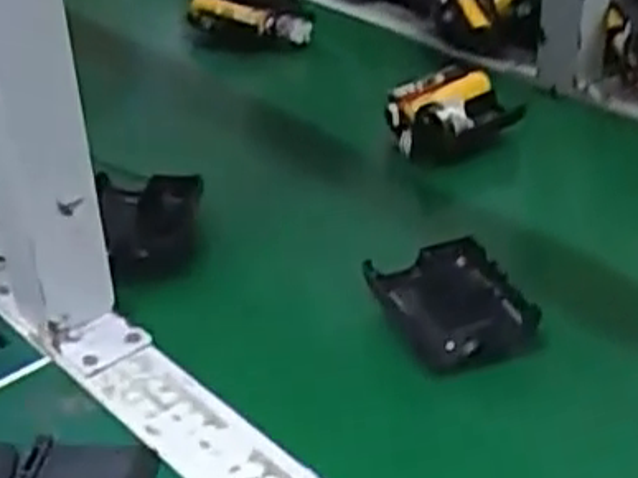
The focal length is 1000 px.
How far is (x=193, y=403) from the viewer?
1.569 feet

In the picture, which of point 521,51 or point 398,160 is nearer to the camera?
point 398,160

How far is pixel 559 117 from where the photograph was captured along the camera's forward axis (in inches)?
27.49

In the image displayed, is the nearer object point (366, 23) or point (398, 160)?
point (398, 160)

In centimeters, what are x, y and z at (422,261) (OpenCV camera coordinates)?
(5.7, 1.2, 54.4)

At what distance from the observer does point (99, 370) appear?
1.646 ft

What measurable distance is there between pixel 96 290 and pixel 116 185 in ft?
0.370

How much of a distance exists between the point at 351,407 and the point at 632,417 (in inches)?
6.14

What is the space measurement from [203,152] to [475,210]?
267 mm

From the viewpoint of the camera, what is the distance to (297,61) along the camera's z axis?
34.76 inches

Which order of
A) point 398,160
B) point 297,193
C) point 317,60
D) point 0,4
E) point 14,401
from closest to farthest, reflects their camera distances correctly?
1. point 0,4
2. point 14,401
3. point 398,160
4. point 297,193
5. point 317,60

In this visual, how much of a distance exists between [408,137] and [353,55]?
0.227 meters

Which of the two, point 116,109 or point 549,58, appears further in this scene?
point 116,109

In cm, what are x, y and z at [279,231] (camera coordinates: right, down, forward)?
(-3.3, -0.6, 84.2)

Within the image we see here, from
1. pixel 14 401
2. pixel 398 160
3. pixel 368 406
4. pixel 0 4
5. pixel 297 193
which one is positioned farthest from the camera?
pixel 297 193

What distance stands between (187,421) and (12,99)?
170 millimetres

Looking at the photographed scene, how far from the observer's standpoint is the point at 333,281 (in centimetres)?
81.3

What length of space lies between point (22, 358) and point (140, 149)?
1.413ft

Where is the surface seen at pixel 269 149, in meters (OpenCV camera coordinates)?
(-0.042, -0.077, 0.858)

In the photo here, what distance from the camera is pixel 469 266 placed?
55.4 centimetres

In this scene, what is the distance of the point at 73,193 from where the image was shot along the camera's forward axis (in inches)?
18.93

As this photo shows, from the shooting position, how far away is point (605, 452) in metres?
0.554

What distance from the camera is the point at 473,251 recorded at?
55.4cm
